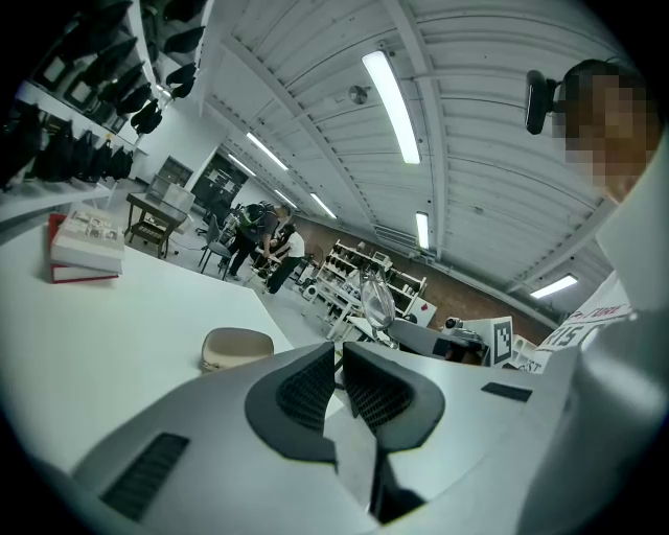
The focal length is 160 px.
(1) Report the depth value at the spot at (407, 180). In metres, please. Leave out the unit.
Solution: 2.34
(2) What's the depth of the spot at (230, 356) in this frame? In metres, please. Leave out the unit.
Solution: 0.28
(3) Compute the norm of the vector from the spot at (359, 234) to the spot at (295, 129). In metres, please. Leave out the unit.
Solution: 3.14
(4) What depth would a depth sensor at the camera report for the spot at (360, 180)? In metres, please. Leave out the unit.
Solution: 3.12
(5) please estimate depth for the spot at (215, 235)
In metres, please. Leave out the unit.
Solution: 1.74
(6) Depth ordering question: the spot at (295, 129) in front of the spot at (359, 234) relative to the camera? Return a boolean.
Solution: true
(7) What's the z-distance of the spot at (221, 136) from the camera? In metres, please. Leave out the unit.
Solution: 3.18
